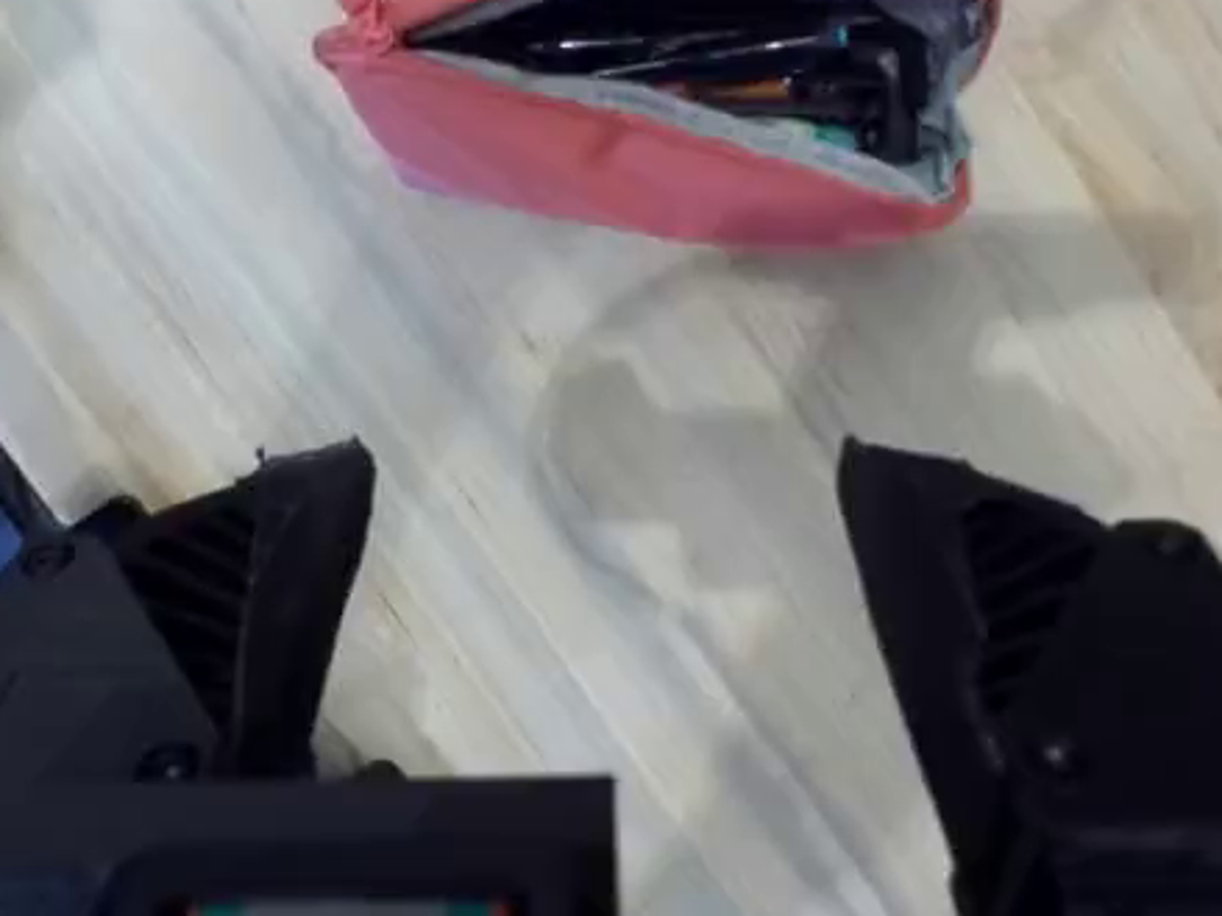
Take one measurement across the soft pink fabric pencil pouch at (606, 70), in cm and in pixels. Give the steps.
Real span ≈ 21.5 cm
Edges: (315, 46), (956, 99)
Span in pixels = √((956 - 315)² + (99 - 46)²) = 643 px
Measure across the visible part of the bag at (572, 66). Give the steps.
Real span ≈ 21.5 cm
Edges: (315, 45), (956, 99)
Span in pixels = √((956 - 315)² + (99 - 45)²) = 643 px
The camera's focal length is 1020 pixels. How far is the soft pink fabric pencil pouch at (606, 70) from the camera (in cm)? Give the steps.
Distance = focal length × real span / span in pixels = 1020 × 21.5 / 643 = 34.1 cm
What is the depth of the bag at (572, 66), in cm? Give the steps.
Distance = focal length × real span / span in pixels = 1020 × 21.5 / 643 = 34.1 cm
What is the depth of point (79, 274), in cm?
45.2
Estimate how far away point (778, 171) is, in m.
0.317
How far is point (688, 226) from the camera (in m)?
0.352
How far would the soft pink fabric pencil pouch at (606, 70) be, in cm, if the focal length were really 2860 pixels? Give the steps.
Distance = focal length × real span / span in pixels = 2860 × 21.5 / 643 = 95.6 cm
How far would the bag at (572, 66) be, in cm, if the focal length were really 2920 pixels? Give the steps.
Distance = focal length × real span / span in pixels = 2920 × 21.5 / 643 = 97.6 cm
